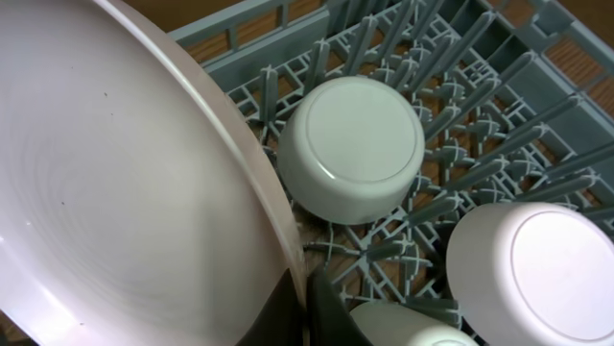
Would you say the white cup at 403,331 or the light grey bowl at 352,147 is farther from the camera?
The light grey bowl.
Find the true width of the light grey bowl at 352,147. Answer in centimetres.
9.9 centimetres.
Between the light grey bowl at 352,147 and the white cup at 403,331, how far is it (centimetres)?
11.7 centimetres.
